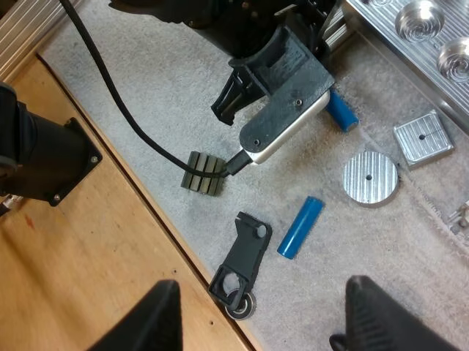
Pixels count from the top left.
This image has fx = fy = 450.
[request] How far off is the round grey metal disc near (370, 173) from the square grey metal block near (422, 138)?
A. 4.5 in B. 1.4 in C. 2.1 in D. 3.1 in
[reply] C.
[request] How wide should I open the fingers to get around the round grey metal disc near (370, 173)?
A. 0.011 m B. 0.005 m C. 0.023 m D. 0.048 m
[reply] D.
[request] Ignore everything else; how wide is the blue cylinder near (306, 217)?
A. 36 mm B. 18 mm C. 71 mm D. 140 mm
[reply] B.
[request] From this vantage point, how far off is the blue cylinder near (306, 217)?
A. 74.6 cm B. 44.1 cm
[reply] B.
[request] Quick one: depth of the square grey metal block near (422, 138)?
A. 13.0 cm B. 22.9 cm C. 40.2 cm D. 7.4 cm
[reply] C.
